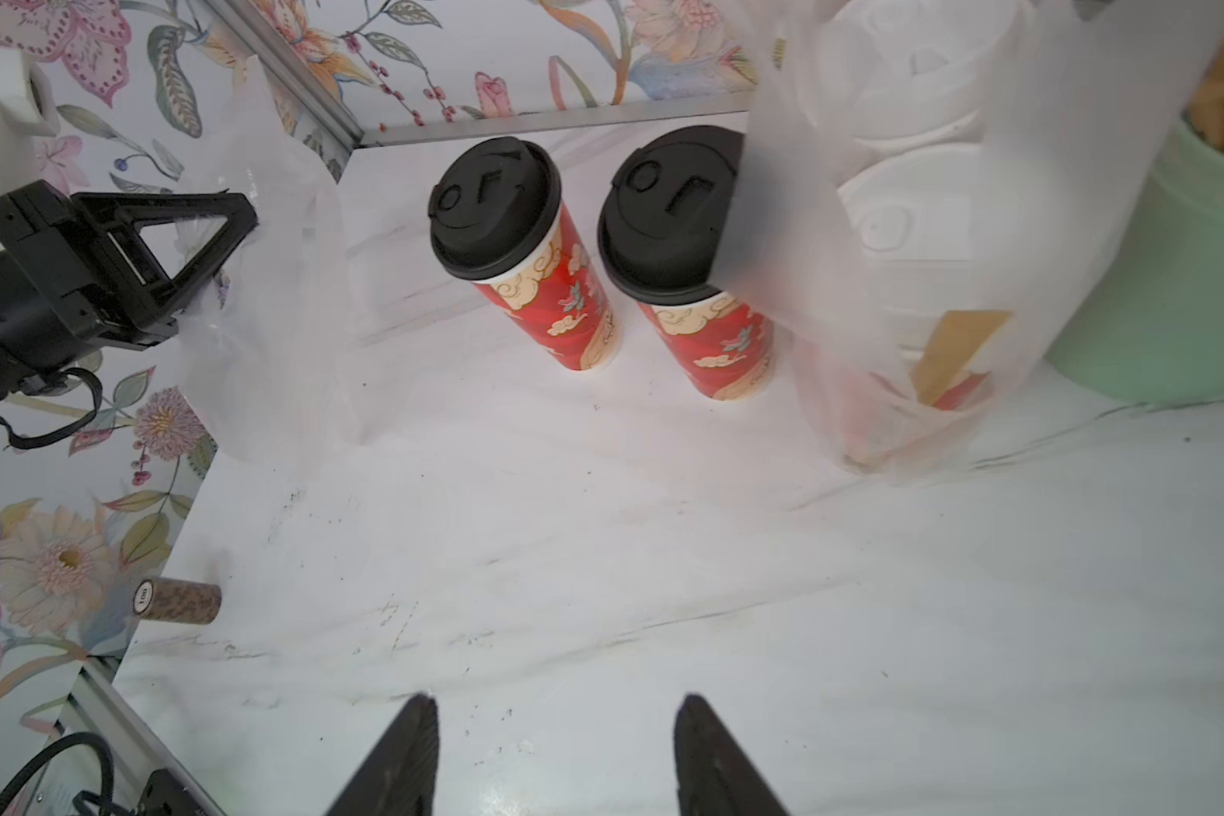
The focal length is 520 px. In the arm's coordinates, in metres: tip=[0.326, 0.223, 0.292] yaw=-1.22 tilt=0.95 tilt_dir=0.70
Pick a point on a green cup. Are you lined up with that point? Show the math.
Green cup: at (1157, 326)
Where the gripper would land if it went straight down: (743, 692)
Offset right in the picture ≈ 0.208 m
Offset up in the picture ≈ 0.147 m
Picture right, in the arm's axes = (cos(yaw), sin(yaw)) = (cos(-1.22), sin(-1.22)) = (0.344, -0.939)
Picture up, in the arm's axes = (-sin(yaw), cos(yaw)) = (0.939, 0.344)
Move = offset right × picture right + offset up × picture up = 0.208 × (0.344, -0.939) + 0.147 × (0.939, 0.344) = (0.210, -0.145) m
New position = tip + move = (0.326, 0.223) + (0.210, -0.145) = (0.536, 0.078) m
Length of the move = √(0.210² + (-0.145)²) = 0.255 m
Lined up (within 0.02 m)? 0.255 ≥ 0.02, so no
